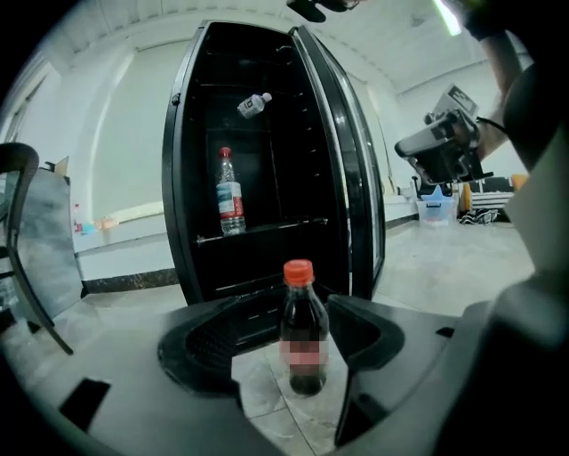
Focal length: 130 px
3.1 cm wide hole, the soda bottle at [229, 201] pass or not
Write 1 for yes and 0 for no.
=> 0
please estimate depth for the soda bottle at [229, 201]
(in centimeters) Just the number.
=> 31.0
